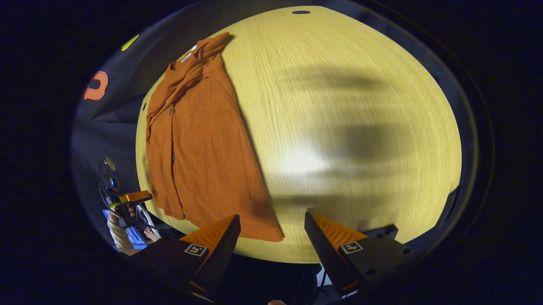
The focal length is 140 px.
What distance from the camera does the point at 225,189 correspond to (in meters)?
0.191

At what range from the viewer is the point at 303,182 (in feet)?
0.513

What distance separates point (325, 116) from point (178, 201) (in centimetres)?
34.6

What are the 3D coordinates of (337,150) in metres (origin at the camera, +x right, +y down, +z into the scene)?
(0.074, -0.007, 0.142)

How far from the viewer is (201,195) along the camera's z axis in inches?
8.38

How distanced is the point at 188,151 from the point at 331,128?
24.8cm

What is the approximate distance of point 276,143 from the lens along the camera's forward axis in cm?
17.0

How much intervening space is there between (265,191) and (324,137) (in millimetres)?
105

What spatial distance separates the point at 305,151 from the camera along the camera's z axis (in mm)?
156

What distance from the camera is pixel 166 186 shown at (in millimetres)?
269

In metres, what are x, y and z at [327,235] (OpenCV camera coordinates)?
(0.044, 0.072, 0.084)

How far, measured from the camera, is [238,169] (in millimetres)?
182

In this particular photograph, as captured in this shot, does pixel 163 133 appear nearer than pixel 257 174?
No

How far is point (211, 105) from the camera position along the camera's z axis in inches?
8.16

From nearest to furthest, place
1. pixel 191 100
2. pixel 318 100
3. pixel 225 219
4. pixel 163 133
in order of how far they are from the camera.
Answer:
pixel 225 219
pixel 318 100
pixel 191 100
pixel 163 133

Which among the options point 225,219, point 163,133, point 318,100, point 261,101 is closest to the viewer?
point 225,219

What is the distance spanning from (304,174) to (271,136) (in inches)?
2.69

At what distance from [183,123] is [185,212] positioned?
223 mm

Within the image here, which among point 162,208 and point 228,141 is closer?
point 228,141

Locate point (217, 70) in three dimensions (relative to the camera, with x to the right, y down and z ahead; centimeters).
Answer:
(-10.7, -18.8, 20.0)

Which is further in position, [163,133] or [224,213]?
[163,133]

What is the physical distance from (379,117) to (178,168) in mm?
360

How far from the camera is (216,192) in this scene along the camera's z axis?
199 millimetres
